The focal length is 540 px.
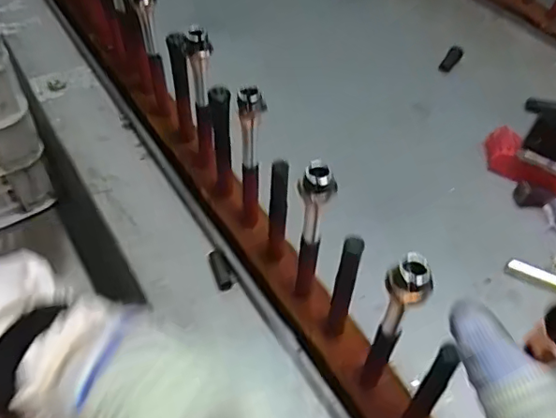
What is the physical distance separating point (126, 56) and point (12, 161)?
0.216m

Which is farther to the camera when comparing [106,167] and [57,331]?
[106,167]

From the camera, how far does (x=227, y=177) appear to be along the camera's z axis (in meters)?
0.599

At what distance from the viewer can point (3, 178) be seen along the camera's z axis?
30.18 inches

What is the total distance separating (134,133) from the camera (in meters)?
0.713

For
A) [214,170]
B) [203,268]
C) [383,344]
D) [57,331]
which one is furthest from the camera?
[214,170]

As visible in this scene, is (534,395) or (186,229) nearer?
(534,395)

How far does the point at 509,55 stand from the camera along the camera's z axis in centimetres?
89.8

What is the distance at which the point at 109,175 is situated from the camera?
26.06 inches

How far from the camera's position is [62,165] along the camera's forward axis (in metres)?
0.800

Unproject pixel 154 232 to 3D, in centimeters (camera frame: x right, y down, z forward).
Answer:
(-13.5, 2.6, 59.6)

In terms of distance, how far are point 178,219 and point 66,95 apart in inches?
11.58

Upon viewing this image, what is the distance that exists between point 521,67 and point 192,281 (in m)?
0.684

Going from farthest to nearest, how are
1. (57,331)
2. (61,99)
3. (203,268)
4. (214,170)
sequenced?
(61,99)
(214,170)
(203,268)
(57,331)

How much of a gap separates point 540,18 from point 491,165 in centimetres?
37.8

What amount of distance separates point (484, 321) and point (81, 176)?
1.705 ft

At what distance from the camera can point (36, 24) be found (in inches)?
34.89

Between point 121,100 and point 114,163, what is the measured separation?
11.8 cm

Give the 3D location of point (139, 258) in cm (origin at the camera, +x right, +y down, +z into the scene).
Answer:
(-14.4, 5.1, 56.7)

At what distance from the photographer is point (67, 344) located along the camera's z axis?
9.58 inches

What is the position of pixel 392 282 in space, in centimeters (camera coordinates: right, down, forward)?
(7.3, 4.7, 34.7)

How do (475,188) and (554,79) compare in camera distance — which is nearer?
(475,188)

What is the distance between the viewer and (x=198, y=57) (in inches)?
20.26
